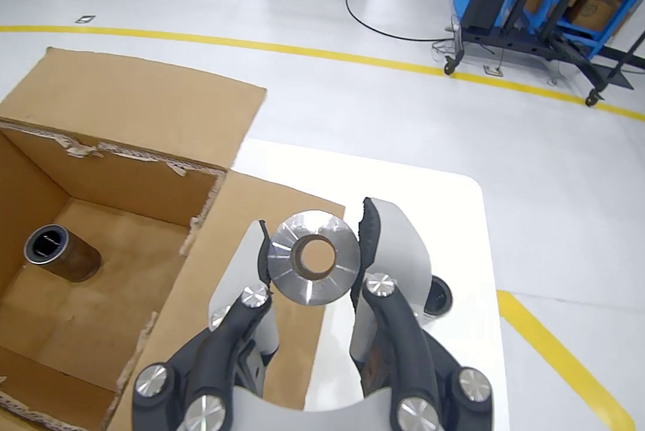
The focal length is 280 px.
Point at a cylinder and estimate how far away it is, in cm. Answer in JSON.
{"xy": [63, 252], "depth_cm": 30.9}
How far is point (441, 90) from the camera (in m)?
1.704
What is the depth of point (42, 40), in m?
1.807
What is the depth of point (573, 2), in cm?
177.9
